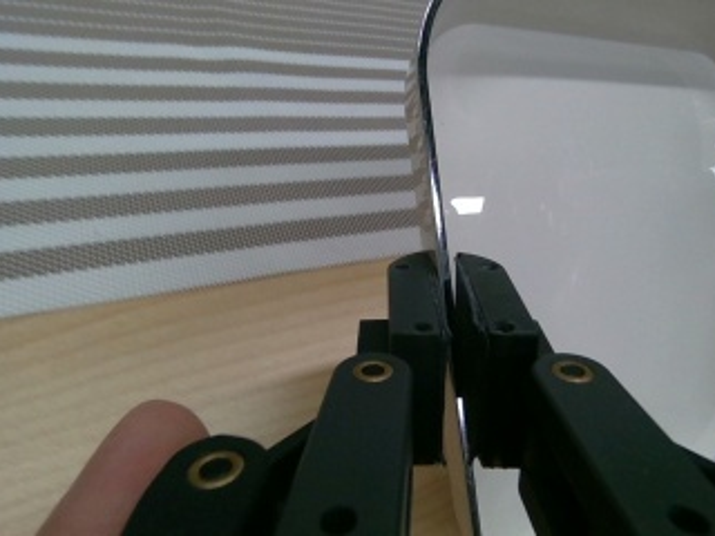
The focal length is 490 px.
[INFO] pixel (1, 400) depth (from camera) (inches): 5.9
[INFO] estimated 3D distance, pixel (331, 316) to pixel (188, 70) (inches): 6.0
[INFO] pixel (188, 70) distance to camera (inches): 10.0
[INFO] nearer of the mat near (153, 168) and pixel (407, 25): mat near (153, 168)
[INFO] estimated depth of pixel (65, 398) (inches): 6.1
